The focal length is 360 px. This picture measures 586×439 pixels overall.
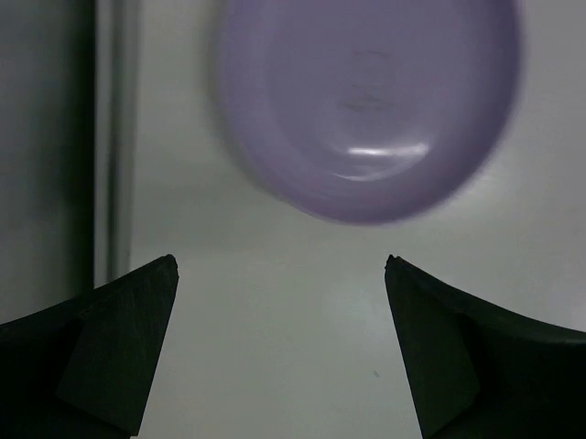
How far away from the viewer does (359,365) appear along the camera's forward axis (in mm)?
312

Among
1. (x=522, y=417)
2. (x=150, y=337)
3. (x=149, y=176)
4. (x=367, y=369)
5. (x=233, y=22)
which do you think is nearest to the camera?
(x=522, y=417)

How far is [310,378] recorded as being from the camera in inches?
12.20

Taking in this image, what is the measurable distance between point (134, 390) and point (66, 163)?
20.3 cm

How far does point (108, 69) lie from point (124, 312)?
0.648 ft

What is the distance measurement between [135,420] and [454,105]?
268 millimetres

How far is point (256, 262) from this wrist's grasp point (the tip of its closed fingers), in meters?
0.131

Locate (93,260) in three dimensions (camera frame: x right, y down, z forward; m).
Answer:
(-0.155, 0.031, 0.272)

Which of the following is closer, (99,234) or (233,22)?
(233,22)

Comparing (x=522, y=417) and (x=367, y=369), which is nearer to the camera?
(x=522, y=417)

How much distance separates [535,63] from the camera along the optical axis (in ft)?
0.864

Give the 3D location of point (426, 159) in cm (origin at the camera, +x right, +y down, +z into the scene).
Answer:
(9.8, -4.6, 27.1)

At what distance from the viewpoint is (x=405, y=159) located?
0.269 m

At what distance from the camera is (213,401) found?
12.01 inches

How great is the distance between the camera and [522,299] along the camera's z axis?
31.5 centimetres

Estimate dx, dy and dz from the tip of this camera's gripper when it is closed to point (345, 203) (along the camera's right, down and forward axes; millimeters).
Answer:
(43, -31, 118)

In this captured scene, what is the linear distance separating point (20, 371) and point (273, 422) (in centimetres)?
29.7

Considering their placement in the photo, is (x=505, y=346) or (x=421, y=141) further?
(x=421, y=141)

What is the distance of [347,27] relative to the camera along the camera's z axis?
241 millimetres

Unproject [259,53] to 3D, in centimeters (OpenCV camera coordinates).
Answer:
(-2.5, -11.2, 23.9)

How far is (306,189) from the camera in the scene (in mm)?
263

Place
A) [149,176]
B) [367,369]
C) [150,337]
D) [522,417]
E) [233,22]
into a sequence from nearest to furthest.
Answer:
[522,417]
[150,337]
[233,22]
[149,176]
[367,369]

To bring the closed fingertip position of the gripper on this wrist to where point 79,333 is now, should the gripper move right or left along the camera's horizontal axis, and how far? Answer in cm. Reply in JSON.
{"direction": "left", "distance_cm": 4.4}

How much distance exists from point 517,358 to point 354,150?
215 mm

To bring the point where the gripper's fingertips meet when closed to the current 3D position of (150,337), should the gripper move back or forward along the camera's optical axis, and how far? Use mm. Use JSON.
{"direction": "back", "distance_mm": 27}

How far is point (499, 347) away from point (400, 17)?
0.242 meters

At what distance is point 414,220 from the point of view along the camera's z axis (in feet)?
0.931
